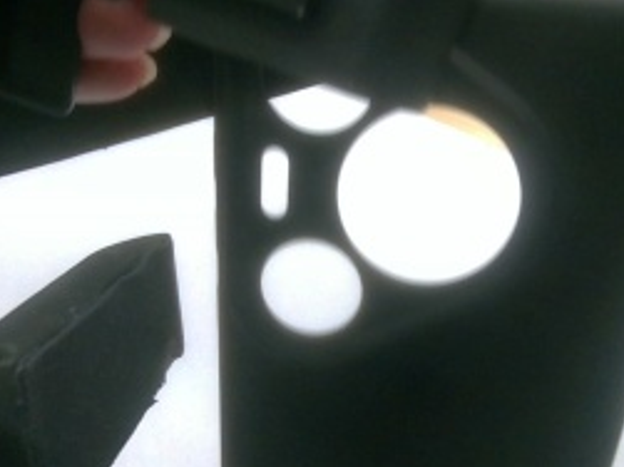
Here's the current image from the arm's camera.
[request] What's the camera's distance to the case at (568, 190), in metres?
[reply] ~0.073 metres
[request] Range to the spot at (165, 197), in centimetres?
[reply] ~38.6 centimetres
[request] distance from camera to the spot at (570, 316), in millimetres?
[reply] ~76 millimetres
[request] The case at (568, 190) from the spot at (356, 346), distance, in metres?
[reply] ~0.039 metres
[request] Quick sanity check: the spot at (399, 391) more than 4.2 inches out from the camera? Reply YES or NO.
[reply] NO
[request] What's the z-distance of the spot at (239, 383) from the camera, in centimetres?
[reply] ~8.8 centimetres
